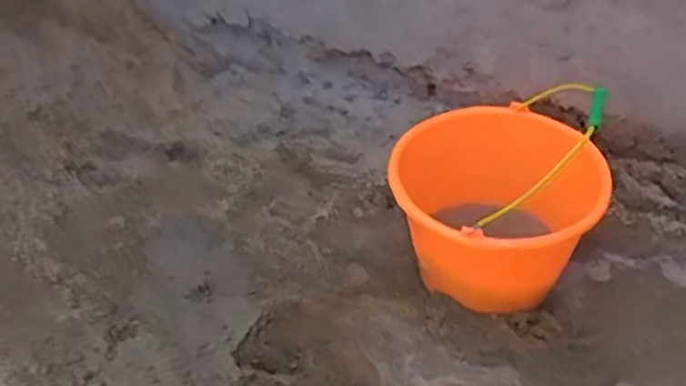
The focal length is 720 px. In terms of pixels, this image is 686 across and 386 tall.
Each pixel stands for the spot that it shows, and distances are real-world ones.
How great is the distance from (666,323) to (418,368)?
0.367m

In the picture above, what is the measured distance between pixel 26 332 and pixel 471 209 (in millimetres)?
698

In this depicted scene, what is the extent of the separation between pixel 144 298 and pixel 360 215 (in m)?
0.381

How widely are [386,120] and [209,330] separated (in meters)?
0.520

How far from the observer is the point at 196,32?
4.686ft

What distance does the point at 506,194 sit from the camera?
1.091m

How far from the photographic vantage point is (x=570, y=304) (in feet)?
3.483

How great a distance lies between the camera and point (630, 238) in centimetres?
115.1

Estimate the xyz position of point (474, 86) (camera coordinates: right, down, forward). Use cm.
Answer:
(22.2, -17.9, 120.9)

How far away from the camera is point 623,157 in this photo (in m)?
1.156

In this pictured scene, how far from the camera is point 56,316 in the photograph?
1096 millimetres

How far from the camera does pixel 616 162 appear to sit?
3.825ft

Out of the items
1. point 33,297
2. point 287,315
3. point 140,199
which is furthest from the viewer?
point 140,199

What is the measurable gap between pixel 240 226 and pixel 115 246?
214mm

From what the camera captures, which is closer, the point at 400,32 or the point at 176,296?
the point at 176,296

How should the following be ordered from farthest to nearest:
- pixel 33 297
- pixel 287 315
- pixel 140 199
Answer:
1. pixel 140 199
2. pixel 33 297
3. pixel 287 315

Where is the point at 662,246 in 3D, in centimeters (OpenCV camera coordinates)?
(51.0, 8.5, 114.2)

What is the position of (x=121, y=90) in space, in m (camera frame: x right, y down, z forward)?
(-0.445, -0.206, 1.437)

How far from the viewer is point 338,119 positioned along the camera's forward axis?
1337mm

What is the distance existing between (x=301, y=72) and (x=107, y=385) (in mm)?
684

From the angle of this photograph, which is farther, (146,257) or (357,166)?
(357,166)

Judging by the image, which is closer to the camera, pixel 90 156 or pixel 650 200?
pixel 650 200

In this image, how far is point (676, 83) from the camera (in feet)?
3.430
